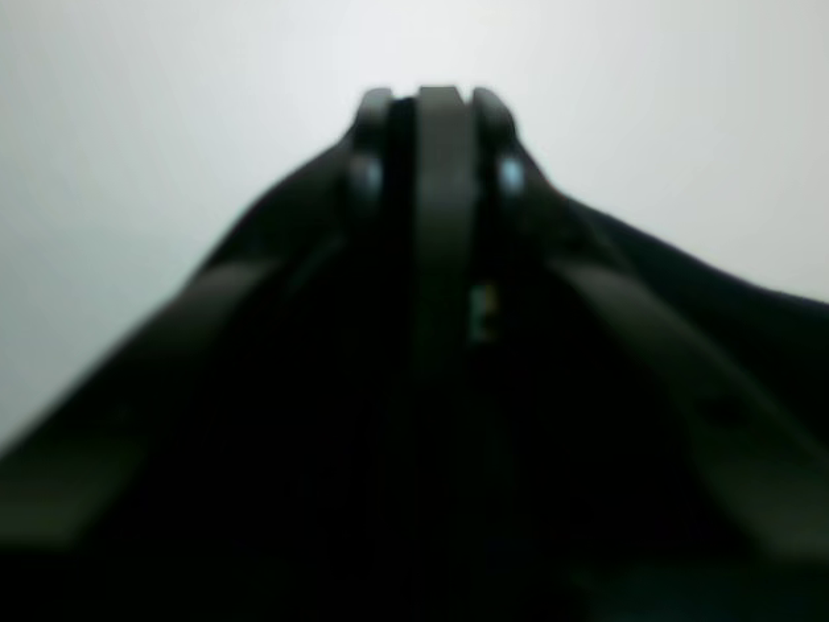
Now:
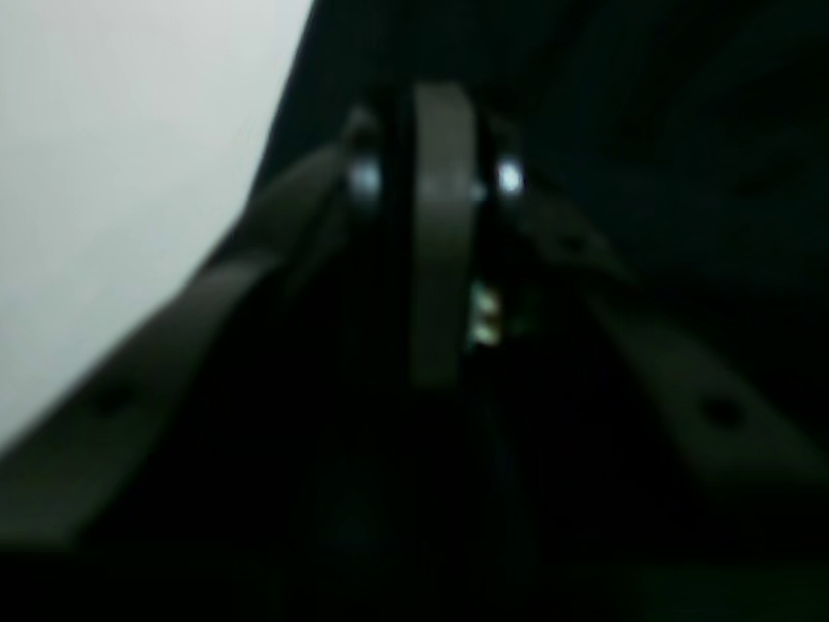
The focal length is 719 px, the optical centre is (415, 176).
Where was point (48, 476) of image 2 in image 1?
on the gripper
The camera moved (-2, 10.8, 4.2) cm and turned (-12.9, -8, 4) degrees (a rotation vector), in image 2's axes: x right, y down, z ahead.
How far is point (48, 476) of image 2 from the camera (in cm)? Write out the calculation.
In image 1: it moves with the camera, so can't triangulate
Depth by eye ≈ 5.4 cm
